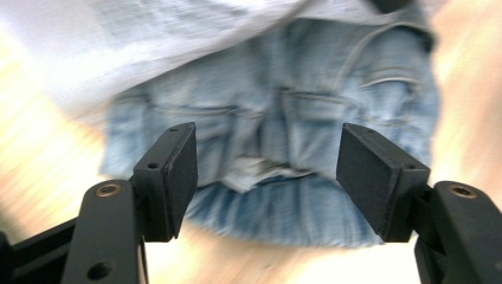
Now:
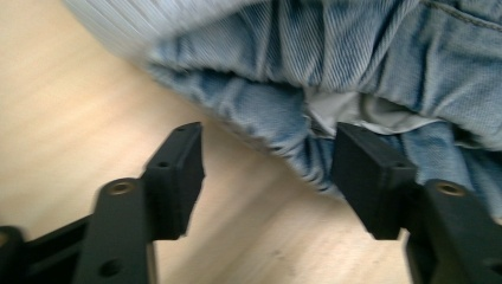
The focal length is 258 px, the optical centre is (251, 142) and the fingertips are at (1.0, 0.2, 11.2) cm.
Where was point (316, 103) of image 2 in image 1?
[273, 151]
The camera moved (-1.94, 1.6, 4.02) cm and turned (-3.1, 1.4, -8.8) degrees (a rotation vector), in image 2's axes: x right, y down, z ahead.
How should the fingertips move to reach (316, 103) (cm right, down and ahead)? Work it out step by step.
In image 1: (273, 151)
Lens distortion: small
With the camera's turn undone = (273, 151) rotated by (3.1, -1.4, 8.8) degrees = (266, 140)
Disparity in x = 266 - 316 = -50 px
Pixels from centre = 266 - 251 = 15 px
Depth = (focal length * move right - pixels from centre * move ahead) / disparity = (258 * (-1.94) - 15 * 4.02) / (-50) = (-500.52 - 60.3) / (-50) = -560.82 / (-50) = 11.2 cm
Right of the camera = (x - centre x) * depth / focal length = (316 - 251) * 11.2 / 258 = 2.8 cm
Down from the camera = (y - centre y) * depth / focal length = (103 - 142) * 11.2 / 258 = -1.7 cm
From the fingertips = (right, down, depth) - fingertips = (2.8, -1.7, 11.2) - (1.0, 0.2, 11.2) = (1.8, -1.9, 0.0) cm
Between the fingers? maybe
